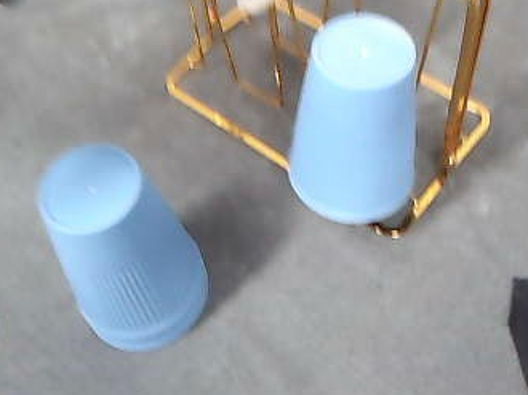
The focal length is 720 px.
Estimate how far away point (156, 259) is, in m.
0.402
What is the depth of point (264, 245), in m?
0.491
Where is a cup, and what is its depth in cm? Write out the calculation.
Pixel: (130, 258)
Edge pixels: (64, 270), (178, 222)
Span in the image = √((178 − 64)² + (270 − 222)²) = 124 px
Real span ≈ 6.8 cm
Depth = focal length × real span / span in the image = 720 × 6.8 / 124 = 39.5 cm
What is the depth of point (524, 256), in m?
0.465
